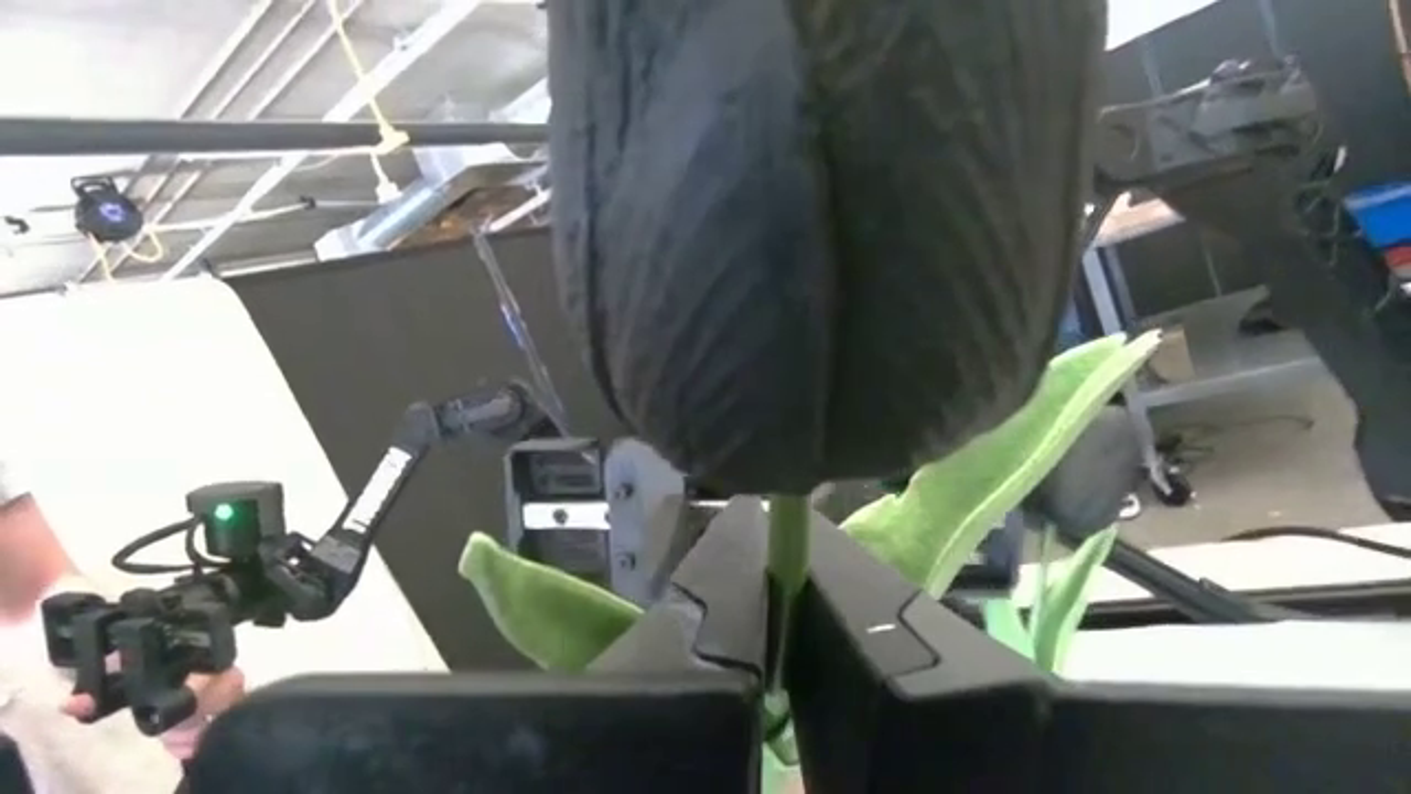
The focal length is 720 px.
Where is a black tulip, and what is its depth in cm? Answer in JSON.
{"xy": [821, 232], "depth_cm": 6.1}
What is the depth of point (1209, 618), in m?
0.52
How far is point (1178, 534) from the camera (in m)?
2.26
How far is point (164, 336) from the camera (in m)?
1.68
